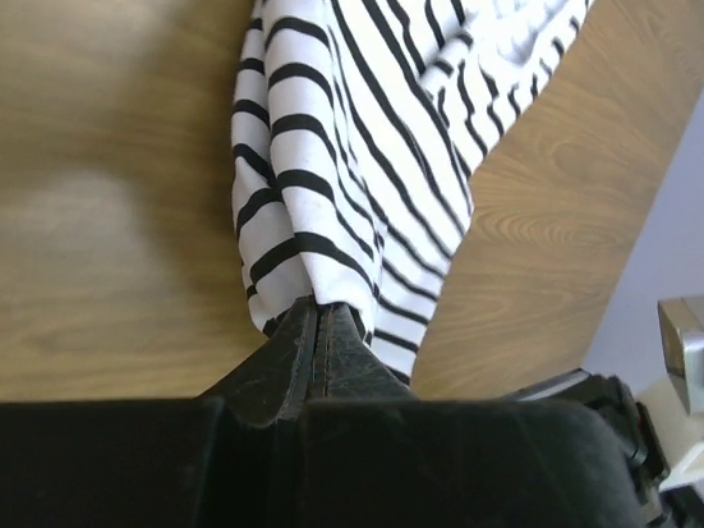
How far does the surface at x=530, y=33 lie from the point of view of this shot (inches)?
12.1
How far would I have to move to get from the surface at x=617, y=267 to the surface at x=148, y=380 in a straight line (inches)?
25.7
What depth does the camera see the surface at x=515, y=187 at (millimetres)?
398
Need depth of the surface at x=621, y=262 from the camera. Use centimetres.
69.8
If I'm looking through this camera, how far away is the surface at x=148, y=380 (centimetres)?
22.7
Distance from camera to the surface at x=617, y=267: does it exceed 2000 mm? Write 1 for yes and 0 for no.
0
